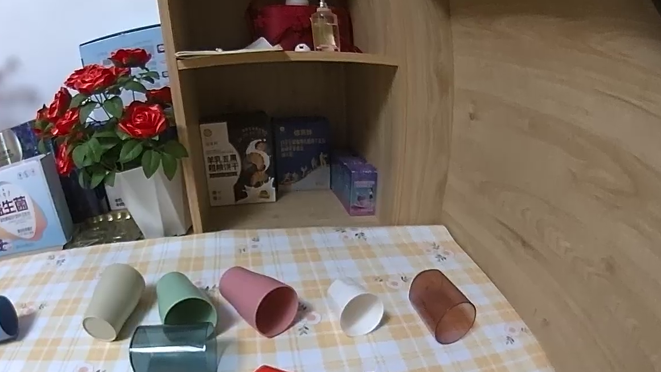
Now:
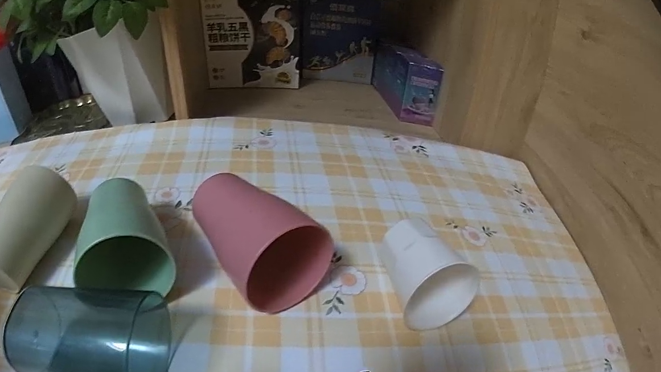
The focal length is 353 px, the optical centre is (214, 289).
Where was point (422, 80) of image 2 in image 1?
[362, 182]
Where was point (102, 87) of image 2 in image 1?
[139, 208]
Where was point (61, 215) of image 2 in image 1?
[137, 294]
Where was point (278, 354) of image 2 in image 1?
[275, 355]
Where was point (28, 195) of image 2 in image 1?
[119, 281]
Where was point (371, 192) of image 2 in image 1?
[324, 269]
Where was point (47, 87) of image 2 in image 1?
[83, 203]
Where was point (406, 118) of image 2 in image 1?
[354, 212]
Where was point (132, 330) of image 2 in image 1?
[206, 335]
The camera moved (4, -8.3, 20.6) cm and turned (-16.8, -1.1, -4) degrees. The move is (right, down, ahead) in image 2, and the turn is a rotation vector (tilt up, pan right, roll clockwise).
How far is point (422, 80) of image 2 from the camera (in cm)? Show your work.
In image 1: (362, 182)
Lens distortion: too large to triangulate
Estimated depth ≈ 42.2 cm
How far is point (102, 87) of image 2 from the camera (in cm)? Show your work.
In image 1: (139, 208)
Lens distortion: too large to triangulate
Estimated depth ≈ 43.6 cm
